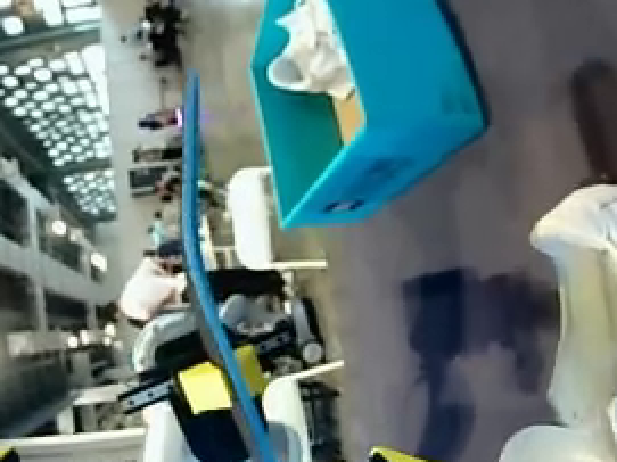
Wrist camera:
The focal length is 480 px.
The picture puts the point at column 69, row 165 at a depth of 683 centimeters.
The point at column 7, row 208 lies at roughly 638 centimeters from the camera.
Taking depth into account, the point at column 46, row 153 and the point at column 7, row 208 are 108 centimeters apart.
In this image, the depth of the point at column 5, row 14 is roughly 545 centimeters.
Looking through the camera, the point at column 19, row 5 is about 542 centimeters away.
